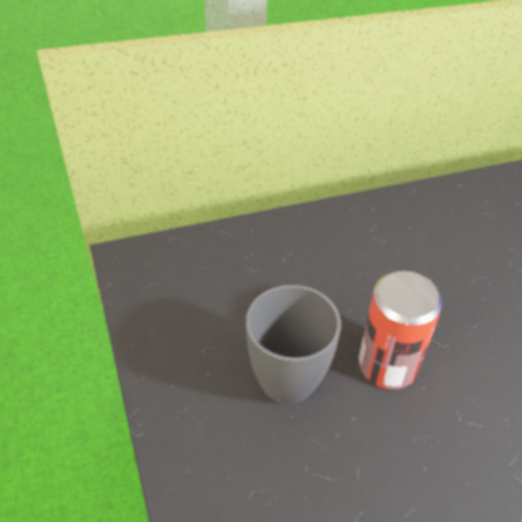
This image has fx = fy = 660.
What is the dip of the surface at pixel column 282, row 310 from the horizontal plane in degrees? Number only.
85

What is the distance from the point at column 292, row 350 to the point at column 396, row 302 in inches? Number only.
6

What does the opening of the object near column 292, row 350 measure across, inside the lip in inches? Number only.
3

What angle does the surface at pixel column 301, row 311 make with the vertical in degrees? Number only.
5

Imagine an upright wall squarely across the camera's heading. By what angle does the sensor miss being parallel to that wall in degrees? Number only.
48

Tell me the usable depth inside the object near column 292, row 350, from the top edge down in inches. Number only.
4

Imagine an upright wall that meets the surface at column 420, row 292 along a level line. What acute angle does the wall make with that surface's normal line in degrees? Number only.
0

